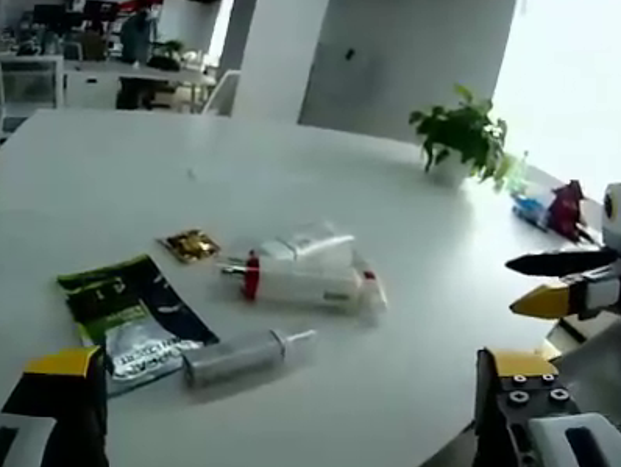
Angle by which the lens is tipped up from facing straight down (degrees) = 63
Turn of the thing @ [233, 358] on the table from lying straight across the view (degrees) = 36
